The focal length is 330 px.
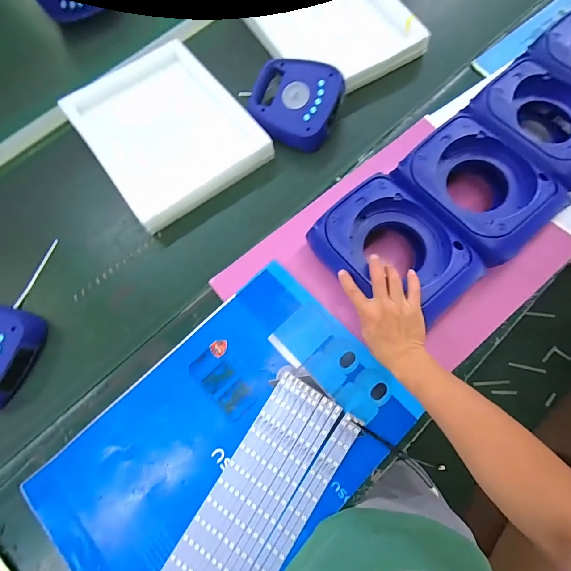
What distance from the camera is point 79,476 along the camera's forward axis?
47.7 centimetres

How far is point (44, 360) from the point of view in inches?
21.55

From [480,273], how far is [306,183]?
0.331 metres

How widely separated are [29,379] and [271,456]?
411mm

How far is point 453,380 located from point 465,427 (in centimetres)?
5.0

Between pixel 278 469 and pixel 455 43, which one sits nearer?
pixel 278 469

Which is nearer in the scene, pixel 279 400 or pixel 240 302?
pixel 279 400

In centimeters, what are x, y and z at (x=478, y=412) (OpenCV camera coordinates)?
(20.7, 13.7, 35.2)

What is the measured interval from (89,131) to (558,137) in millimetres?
862

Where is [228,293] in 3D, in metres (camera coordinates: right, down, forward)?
(-0.097, 0.013, 0.561)

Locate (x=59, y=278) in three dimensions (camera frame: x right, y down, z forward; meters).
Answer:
(-0.398, -0.012, 0.578)

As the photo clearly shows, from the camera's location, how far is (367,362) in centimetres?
51.9

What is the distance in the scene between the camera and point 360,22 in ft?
2.179

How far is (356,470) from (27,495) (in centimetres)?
46.7

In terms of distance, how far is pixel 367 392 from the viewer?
510mm

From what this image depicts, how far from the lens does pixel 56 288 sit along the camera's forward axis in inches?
22.56

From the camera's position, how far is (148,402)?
51.1 cm

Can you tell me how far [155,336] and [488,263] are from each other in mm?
542

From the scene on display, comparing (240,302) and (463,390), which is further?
(240,302)

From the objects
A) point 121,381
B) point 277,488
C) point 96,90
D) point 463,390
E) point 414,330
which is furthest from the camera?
point 96,90

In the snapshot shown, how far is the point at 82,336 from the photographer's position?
56.0 cm

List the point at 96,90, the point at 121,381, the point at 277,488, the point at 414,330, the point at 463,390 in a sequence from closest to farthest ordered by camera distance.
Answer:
the point at 463,390
the point at 414,330
the point at 277,488
the point at 121,381
the point at 96,90

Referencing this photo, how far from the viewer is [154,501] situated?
0.474 m
